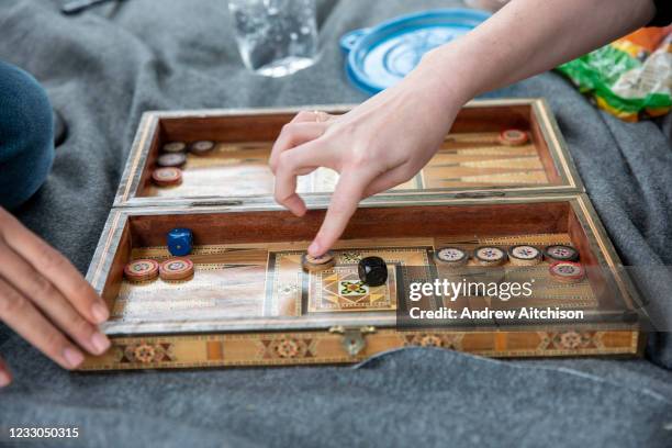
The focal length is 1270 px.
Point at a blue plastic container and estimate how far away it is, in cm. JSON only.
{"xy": [402, 44], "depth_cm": 133.1}
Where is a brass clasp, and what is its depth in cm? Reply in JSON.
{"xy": [353, 337], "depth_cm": 86.2}
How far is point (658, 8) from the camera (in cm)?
94.7
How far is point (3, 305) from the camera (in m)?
0.824
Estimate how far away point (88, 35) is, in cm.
135.3
